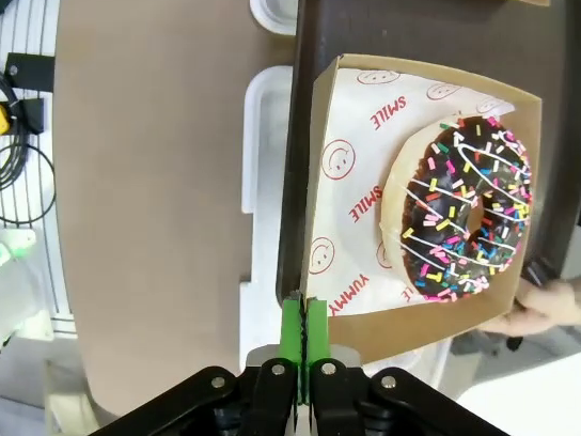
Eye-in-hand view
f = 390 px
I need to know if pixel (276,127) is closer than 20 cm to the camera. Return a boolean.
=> False
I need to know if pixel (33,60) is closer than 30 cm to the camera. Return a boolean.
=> False
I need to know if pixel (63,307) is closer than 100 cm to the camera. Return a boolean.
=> True
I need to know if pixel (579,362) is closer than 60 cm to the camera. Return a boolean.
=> False
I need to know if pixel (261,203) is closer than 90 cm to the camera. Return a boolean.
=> True
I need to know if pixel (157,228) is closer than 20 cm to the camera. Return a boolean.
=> False
